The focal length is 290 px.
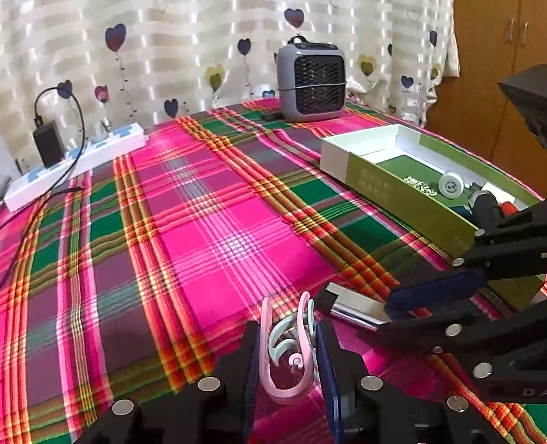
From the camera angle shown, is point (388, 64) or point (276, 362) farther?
point (388, 64)

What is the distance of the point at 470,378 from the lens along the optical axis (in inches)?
3.06

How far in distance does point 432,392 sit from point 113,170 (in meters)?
0.414

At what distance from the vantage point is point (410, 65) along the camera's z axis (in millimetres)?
822

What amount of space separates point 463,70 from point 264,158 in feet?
3.225

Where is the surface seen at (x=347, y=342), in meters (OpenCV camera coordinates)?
(0.042, 0.068, 0.148)

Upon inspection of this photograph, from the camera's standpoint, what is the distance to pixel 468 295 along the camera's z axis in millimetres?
125

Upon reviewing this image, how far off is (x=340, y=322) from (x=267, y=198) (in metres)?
0.143

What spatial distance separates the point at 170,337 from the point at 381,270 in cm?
14.8

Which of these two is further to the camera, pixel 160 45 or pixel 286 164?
pixel 160 45

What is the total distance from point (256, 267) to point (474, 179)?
279 millimetres

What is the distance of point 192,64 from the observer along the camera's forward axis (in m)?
0.598

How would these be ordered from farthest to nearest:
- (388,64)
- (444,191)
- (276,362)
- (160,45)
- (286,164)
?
(388,64), (160,45), (286,164), (444,191), (276,362)

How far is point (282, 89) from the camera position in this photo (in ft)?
1.342

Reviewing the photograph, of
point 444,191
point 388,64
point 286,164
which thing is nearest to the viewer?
point 444,191

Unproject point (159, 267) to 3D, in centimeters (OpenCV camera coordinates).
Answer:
(-8.6, 3.2, 20.0)

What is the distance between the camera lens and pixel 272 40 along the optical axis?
0.644 meters

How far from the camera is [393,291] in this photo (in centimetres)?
15.3

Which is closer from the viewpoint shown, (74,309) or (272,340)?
(272,340)

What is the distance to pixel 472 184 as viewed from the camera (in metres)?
0.269

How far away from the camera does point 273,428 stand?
11.1 centimetres

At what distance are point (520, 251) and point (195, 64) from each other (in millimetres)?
712

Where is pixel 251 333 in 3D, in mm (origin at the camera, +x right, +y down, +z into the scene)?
(-9, 43, 105)
